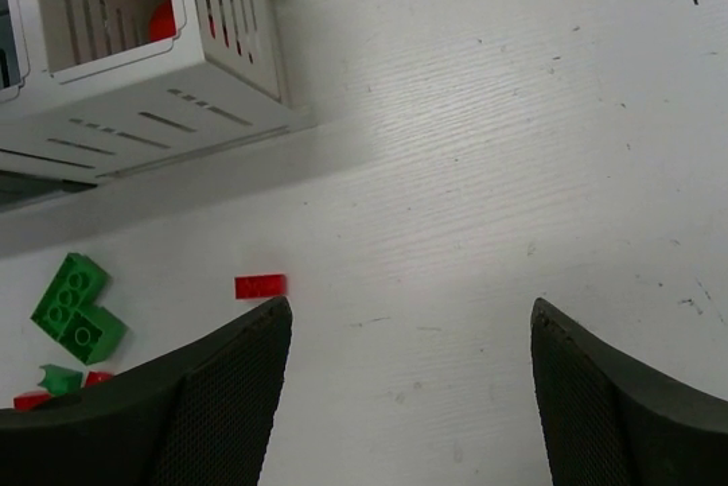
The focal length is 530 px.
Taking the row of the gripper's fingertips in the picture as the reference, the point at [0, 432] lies below it.
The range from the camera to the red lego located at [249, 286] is 14.5 in.
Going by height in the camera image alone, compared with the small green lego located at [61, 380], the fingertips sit higher.
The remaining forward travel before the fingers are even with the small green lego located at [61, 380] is 3.6 in.
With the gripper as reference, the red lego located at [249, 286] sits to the left.
